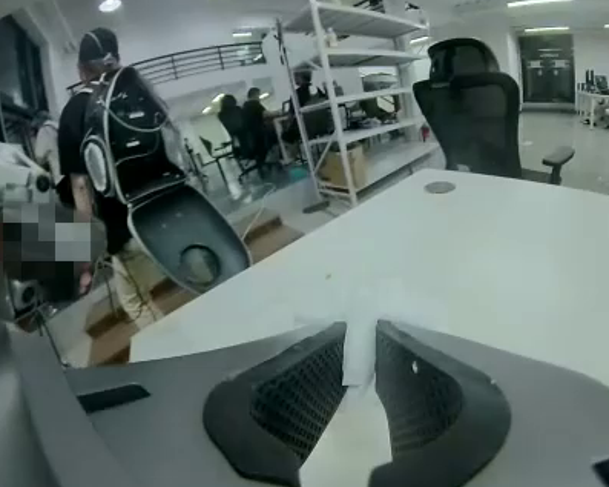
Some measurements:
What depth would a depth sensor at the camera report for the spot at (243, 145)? Approximately 299cm.
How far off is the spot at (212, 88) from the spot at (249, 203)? Approximately 417cm.
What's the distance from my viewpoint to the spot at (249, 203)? Approximately 234cm.
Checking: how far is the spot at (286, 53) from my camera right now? Approximately 184cm.
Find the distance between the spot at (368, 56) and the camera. Approximately 178cm.
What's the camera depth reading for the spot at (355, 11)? Approximately 145cm.
